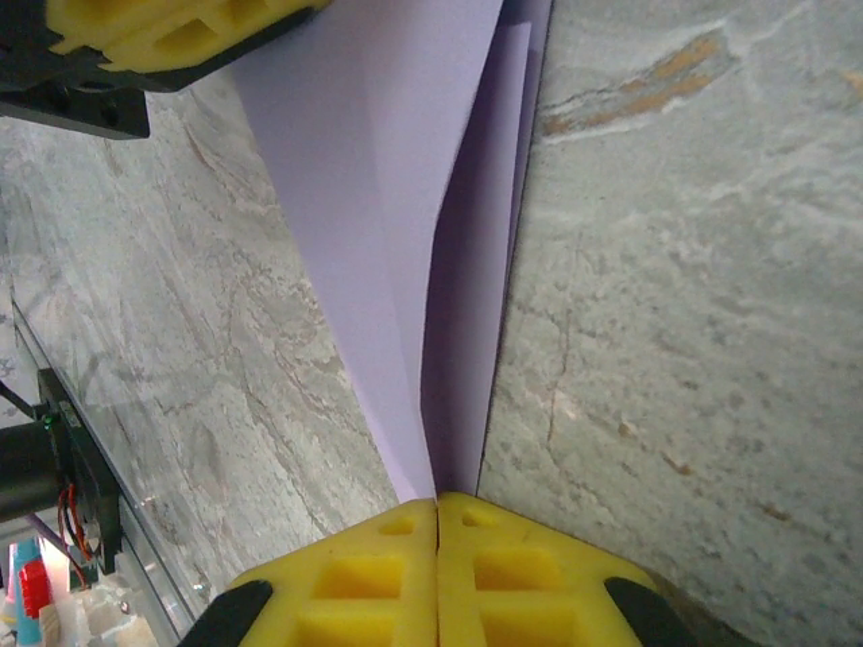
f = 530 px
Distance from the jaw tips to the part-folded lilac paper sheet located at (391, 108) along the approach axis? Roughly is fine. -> 0.03 meters.
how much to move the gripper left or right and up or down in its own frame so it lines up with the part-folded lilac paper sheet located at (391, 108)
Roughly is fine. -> Left: 0.01 meters, up: 0.07 meters.
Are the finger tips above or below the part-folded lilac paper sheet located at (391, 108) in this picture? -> Below.
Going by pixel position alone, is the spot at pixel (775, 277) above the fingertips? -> Yes.
